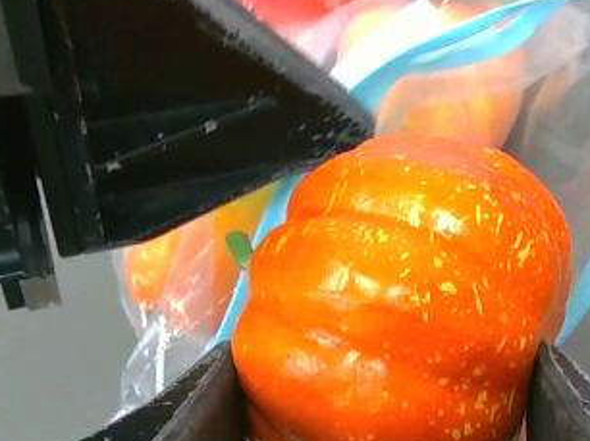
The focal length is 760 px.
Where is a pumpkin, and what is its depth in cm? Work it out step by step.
Location: (407, 284)
Edge pixels: (248, 281), (529, 372)
Size in pixels = sqrt((529 - 248)^2 + (372 - 281)^2) = 295 px
True size ≈ 5.0 cm
Distance from the camera = focal length * true size / size in pixels = 760 * 5.0 / 295 = 12.9 cm
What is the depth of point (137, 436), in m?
0.095
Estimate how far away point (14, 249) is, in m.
0.149
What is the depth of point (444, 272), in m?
0.120
